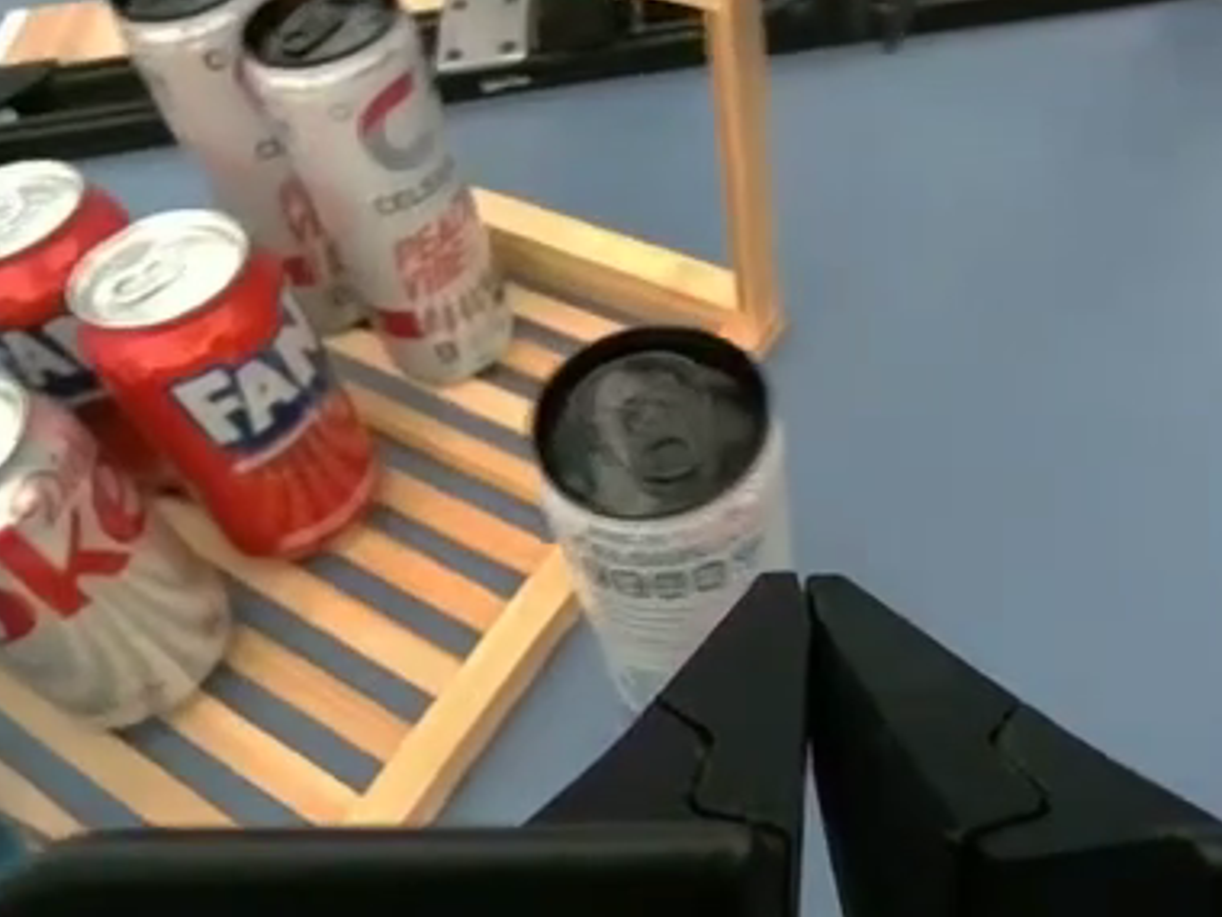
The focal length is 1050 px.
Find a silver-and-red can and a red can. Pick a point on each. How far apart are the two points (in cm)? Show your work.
Silver-and-red can: pixel (332, 46), depth ≈ 31.8 cm
Red can: pixel (197, 342), depth ≈ 30.2 cm
Gap across the image ≈ 9.8 cm
Depth gap = 31.8 − 30.2 = 1.6 cm
Total distance = √(gap across the image² + depth gap²) = √(9.8² + 1.6²) = 9.9 cm
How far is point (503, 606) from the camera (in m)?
0.36
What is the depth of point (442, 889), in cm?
3.5
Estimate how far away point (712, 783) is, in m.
0.06
